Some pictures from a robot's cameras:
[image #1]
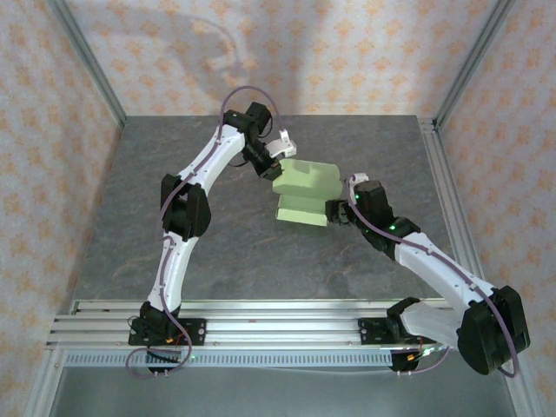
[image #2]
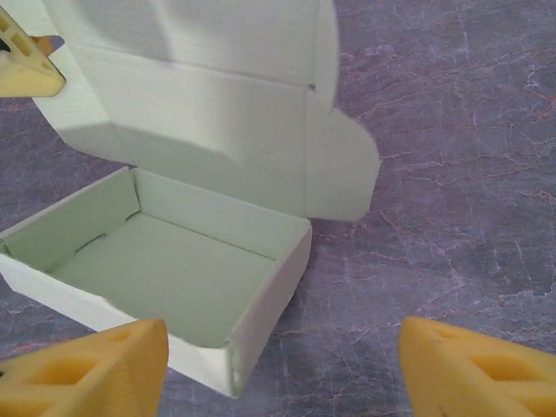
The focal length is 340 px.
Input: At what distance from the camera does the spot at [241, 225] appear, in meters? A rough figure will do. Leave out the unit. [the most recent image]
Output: 0.24
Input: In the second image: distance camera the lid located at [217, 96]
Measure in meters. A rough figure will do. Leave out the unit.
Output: 0.16
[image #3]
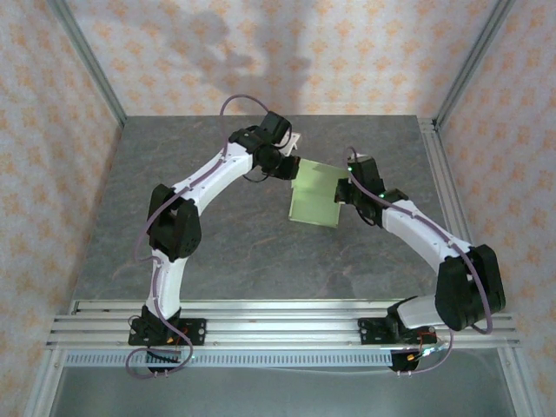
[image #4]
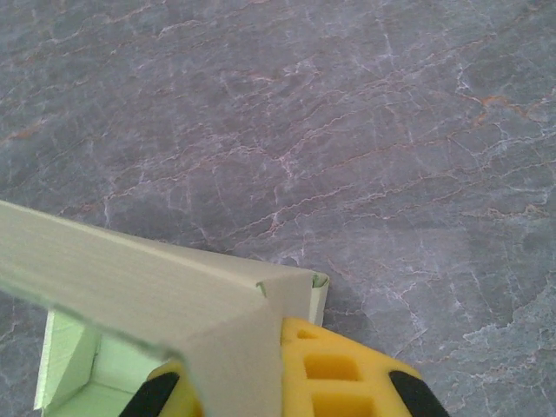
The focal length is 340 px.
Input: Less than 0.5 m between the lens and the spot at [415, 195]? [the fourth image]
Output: yep
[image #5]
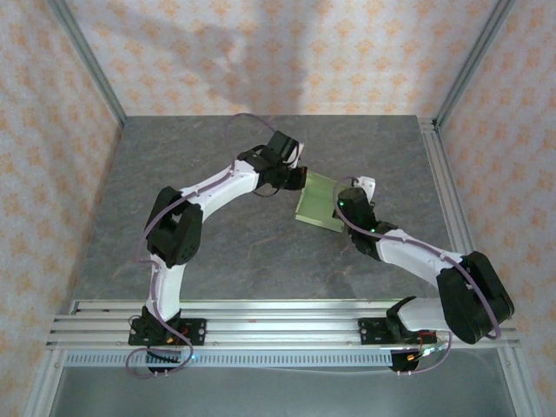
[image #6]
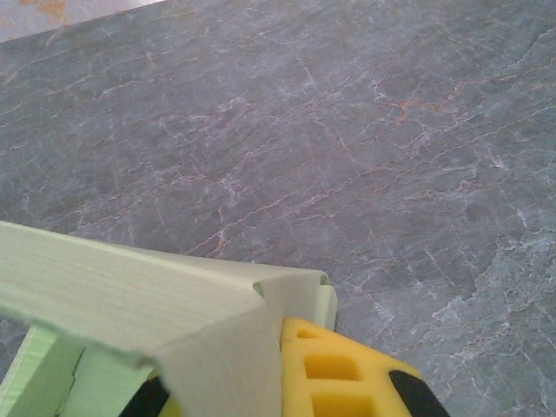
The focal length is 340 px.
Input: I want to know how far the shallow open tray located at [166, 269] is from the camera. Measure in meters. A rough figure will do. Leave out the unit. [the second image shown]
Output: 0.24
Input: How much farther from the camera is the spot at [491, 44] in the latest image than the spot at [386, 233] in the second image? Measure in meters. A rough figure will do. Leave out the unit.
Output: 0.05
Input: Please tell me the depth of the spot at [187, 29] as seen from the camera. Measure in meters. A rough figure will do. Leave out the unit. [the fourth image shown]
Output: 0.31
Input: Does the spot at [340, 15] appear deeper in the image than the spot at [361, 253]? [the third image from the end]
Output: yep
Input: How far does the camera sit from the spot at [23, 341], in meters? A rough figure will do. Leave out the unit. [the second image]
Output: 0.26
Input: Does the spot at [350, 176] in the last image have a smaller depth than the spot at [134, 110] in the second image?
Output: nope
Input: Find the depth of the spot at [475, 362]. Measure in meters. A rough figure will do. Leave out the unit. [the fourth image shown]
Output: 0.19
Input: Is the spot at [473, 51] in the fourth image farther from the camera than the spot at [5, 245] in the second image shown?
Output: yep
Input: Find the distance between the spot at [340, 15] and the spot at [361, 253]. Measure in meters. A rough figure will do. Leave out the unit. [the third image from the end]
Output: 0.20
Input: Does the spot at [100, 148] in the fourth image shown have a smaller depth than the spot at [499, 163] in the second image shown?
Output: nope
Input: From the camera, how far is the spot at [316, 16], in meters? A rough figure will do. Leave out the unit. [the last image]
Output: 0.35
